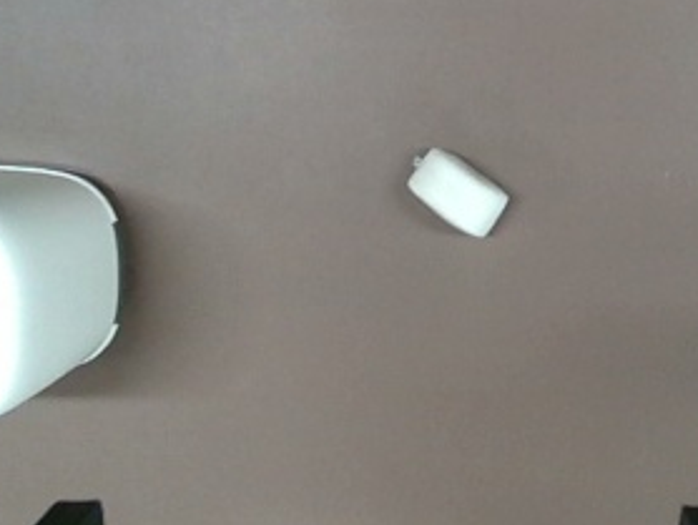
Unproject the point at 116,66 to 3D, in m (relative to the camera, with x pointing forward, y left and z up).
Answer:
(0.677, 0.157, 0.135)

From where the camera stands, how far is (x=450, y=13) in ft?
2.114

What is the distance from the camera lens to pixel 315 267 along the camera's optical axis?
68.5 cm

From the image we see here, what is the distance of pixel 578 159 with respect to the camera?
2.135 ft

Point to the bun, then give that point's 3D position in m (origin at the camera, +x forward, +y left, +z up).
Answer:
[458,192], at (0.636, -0.073, 0.047)

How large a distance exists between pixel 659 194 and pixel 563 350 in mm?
127

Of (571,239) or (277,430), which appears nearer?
(571,239)

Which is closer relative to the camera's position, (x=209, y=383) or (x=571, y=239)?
(x=571, y=239)

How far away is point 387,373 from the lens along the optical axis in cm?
69.2

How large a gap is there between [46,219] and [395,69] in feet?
0.793

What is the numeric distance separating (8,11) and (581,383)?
1.542 feet

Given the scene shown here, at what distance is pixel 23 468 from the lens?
735 mm

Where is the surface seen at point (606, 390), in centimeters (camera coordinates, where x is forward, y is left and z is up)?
(67.6, -18.1, -9.0)

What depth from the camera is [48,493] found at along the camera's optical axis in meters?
0.737

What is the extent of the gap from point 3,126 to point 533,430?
0.425 meters

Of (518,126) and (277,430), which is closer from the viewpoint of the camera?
(518,126)

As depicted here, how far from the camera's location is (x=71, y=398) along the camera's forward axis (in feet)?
2.369

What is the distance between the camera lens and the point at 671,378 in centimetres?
66.9
